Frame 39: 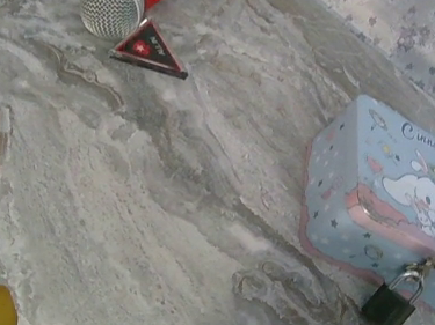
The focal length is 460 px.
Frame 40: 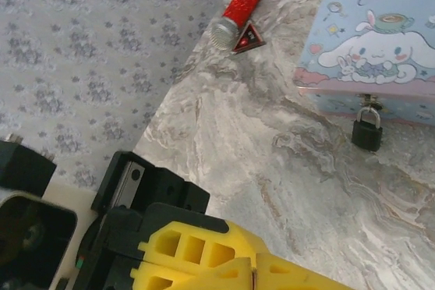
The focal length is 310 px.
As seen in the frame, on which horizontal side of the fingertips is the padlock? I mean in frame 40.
right
